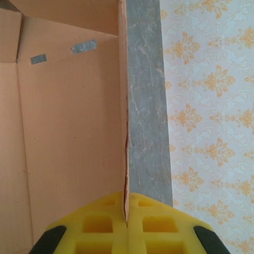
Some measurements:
Need depth of the spot at [195, 90] from the camera. Reply in plain English.
About 41.8 cm from the camera.
What's the camera depth reading for the spot at [13, 172]? Reply in plain English.
17.8 cm or so.
Which object lies further away from the lens, the spot at [4, 123] or the spot at [160, 85]? Reply in plain English.
The spot at [160, 85] is further.
the spot at [220, 188] further from lens than the spot at [147, 42]
yes
Could you estimate how far the spot at [236, 164] is from the camera? Reply in plain English.
I'd estimate 41.4 cm.
